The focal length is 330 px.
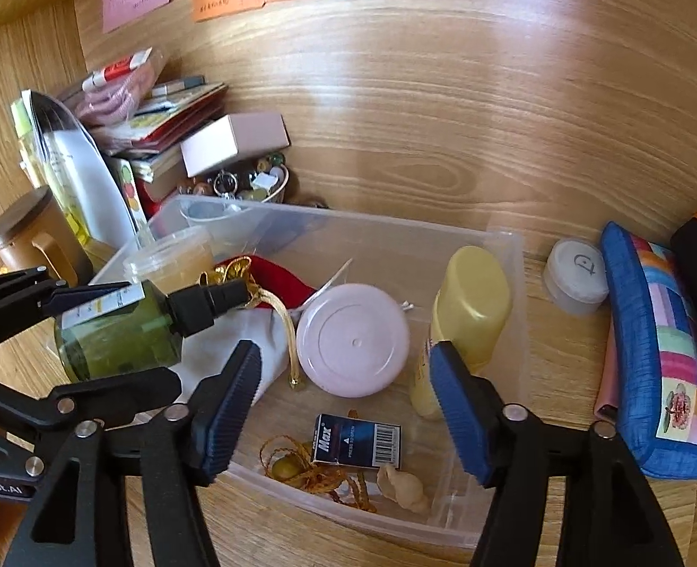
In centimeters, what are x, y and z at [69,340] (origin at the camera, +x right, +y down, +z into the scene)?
(-11.0, 2.4, 9.3)

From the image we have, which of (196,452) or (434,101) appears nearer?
(196,452)

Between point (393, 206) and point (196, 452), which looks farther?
point (393, 206)

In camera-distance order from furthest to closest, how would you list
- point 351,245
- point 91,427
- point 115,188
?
point 115,188
point 351,245
point 91,427

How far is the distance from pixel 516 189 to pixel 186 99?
29.3 cm

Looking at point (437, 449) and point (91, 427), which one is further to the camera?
point (437, 449)

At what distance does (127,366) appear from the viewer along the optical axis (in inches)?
4.25

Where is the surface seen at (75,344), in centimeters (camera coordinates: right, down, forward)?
(-10.7, 2.6, 9.4)

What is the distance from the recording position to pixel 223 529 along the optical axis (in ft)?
0.444

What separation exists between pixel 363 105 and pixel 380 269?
13.7cm

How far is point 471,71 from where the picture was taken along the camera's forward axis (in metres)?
0.188

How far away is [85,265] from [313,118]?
0.915 ft

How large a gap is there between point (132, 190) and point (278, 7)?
8.16 inches

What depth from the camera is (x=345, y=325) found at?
0.164 metres

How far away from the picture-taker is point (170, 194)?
0.892 ft

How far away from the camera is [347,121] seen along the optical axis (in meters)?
0.255

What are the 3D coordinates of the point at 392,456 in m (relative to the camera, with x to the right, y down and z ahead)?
(0.023, 0.091, 0.154)

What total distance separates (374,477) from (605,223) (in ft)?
0.870

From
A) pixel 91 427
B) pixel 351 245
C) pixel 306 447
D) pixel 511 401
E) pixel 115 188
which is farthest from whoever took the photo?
pixel 115 188

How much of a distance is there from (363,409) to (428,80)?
233 mm

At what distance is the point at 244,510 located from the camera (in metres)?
0.145

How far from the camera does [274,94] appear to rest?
25.9 centimetres

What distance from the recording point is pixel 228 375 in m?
0.092
